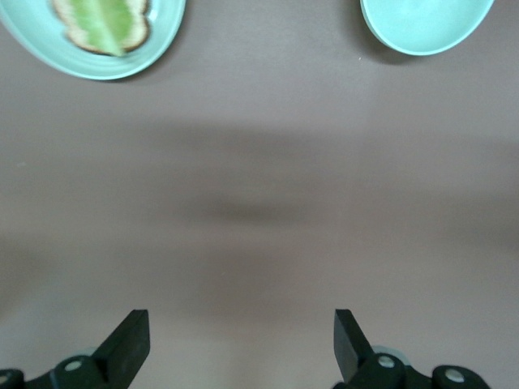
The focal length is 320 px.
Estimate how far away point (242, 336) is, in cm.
50.4
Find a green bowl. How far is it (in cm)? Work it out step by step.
Pixel: (426, 24)
Edges: (369, 27), (476, 27)
Apparent size = 476 − 369 = 107 px
Real size ≈ 10.5 cm
Depth = focal length × real size / apparent size = 320 × 10.5 / 107 = 31.4 cm
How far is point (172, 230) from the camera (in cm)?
43.9
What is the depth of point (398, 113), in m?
0.393
